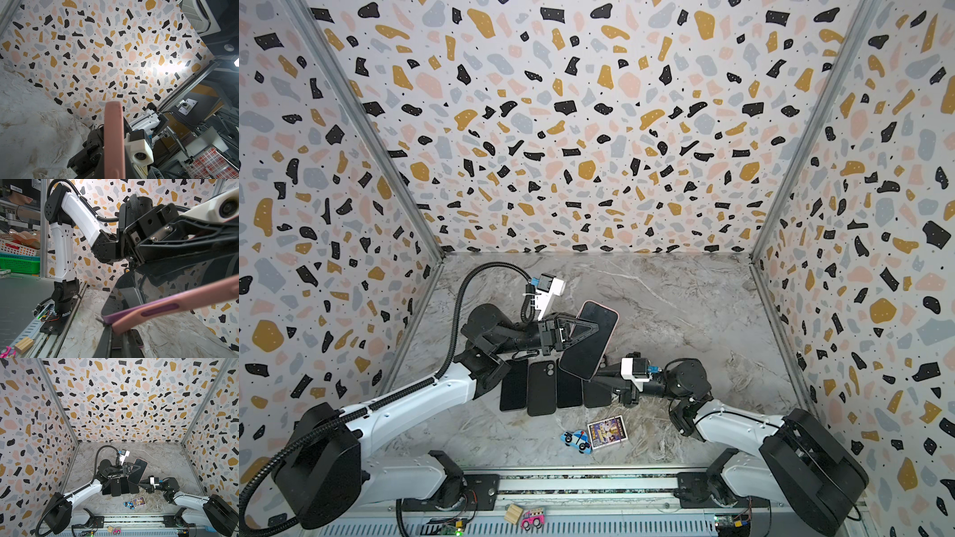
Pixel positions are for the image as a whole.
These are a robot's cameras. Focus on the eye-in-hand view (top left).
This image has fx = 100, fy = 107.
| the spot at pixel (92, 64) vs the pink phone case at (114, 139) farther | The spot at pixel (92, 64). |
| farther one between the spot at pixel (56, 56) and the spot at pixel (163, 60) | The spot at pixel (163, 60). |
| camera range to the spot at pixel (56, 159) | 367 millimetres. |
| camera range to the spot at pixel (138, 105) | 767 millimetres. |
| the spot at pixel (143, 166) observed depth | 165 millimetres. |
